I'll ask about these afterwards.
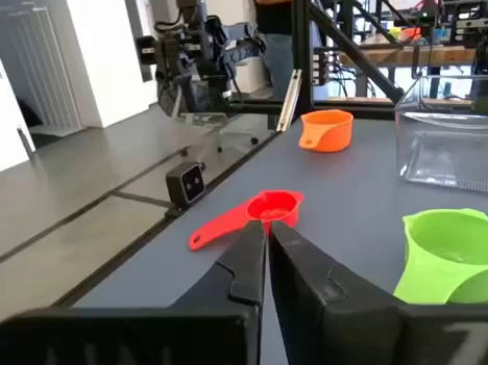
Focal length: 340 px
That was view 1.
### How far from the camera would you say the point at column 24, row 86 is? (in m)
3.10 m

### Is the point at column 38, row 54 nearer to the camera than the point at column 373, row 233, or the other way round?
The point at column 373, row 233

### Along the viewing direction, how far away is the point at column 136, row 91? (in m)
3.41 m

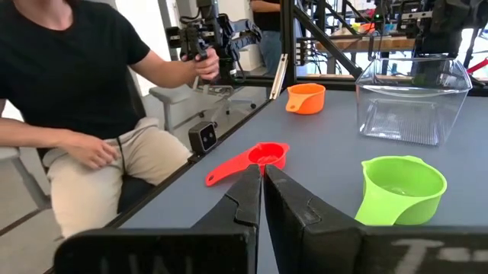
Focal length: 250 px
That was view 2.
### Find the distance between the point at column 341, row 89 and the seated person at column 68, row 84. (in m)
0.67 m

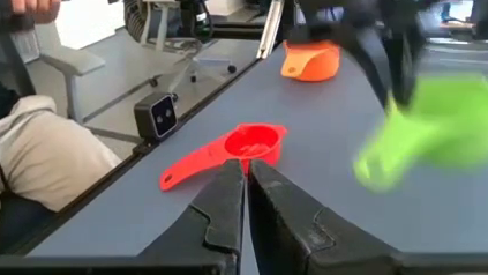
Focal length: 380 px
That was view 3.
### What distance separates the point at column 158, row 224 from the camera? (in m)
0.32 m

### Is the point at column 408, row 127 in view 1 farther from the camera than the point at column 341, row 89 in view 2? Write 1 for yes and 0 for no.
0

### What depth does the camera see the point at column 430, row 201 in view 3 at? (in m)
0.32 m

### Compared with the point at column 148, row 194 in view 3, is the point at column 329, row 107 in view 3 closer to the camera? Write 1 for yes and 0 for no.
0

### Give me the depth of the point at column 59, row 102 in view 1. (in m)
3.12 m

